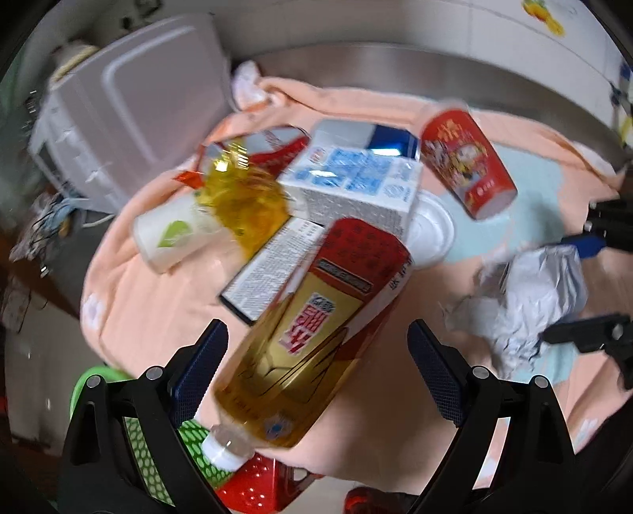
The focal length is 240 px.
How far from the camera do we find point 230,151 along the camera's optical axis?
15.8 cm

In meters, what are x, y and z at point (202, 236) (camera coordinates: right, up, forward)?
(-0.107, 0.018, 0.206)

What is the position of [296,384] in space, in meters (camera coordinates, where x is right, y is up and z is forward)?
(-0.011, -0.063, 0.107)

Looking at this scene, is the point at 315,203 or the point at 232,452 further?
the point at 315,203

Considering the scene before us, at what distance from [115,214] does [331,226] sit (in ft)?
1.259

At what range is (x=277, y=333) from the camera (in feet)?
0.390

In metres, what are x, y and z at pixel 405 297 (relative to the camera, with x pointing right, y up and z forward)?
(0.069, -0.033, 0.184)

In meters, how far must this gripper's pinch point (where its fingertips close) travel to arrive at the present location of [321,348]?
0.020

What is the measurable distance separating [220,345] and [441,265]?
7.14 inches

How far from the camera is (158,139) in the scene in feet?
0.825

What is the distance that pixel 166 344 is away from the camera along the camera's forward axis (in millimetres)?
183

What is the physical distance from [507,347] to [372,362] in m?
0.095

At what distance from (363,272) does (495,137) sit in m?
0.345

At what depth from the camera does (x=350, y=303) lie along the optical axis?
12.2 cm

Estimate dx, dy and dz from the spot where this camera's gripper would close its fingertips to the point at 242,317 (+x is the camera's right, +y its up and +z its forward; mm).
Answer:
(-57, -11, 42)

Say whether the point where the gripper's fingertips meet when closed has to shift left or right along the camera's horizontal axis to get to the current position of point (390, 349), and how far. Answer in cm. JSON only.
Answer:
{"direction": "right", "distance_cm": 5.3}

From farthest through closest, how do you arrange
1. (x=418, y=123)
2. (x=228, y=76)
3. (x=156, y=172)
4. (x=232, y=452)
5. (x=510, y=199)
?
(x=228, y=76), (x=156, y=172), (x=418, y=123), (x=510, y=199), (x=232, y=452)

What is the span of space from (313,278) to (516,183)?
0.992ft

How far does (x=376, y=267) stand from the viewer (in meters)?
0.131

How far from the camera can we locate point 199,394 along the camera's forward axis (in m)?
0.073

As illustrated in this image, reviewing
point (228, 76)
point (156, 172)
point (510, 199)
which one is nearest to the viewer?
point (510, 199)

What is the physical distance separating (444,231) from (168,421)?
0.228 metres

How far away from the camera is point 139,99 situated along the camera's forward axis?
19.5 cm

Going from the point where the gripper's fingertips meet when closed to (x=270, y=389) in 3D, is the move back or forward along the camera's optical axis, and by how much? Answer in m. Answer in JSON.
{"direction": "back", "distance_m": 0.026}

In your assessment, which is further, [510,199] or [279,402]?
[510,199]

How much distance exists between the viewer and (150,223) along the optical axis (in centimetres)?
18.4

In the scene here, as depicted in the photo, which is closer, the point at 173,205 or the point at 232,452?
the point at 232,452
